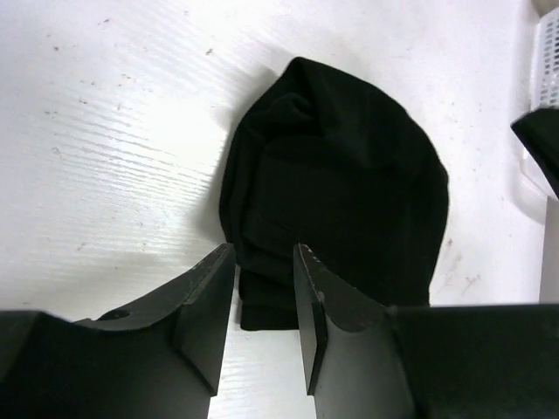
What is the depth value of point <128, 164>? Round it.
approx. 17 cm

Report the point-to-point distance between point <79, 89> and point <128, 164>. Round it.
approx. 4 cm

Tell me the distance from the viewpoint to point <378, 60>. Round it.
approx. 30 cm

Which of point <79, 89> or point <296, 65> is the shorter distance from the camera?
point <79, 89>

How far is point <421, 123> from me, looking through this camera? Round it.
approx. 34 cm

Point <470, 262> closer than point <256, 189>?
no

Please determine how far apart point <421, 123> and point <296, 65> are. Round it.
approx. 18 cm

